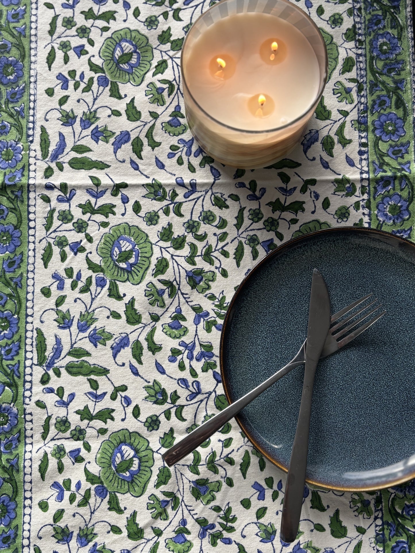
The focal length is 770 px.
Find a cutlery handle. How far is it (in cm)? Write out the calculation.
Location: (298, 466)
Opposite edges: (288, 542), (310, 371)
Span in pixels = sqrt((310 - 288)**2 + (542 - 371)**2) = 172 px
Actual span ~ 13.4 cm
Depth = focal length * actual span / span in pixels = 770 * 13.4 / 172 = 60.0 cm
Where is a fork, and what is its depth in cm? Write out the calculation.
Location: (300, 358)
Opposite edges: (165, 461), (379, 305)
Span in pixels = sqrt((379 - 165)**2 + (461 - 305)**2) = 265 px
Actual span ~ 20.8 cm
Depth = focal length * actual span / span in pixels = 770 * 20.8 / 265 = 60.4 cm
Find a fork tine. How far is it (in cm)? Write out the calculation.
Location: (353, 323)
Opposite edges: (333, 337), (380, 306)
Span in pixels = sqrt((380 - 333)**2 + (337 - 306)**2) = 56 px
Actual span ~ 4.5 cm
Depth = focal length * actual span / span in pixels = 770 * 4.5 / 56 = 61.9 cm
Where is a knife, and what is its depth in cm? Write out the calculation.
Location: (304, 412)
Opposite edges: (286, 541), (320, 273)
Span in pixels = sqrt((320 - 286)**2 + (541 - 273)**2) = 270 px
Actual span ~ 21.1 cm
Depth = focal length * actual span / span in pixels = 770 * 21.1 / 270 = 60.2 cm
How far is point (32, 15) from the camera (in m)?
0.653
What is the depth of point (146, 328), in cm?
63.6
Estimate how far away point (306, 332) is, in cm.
61.3
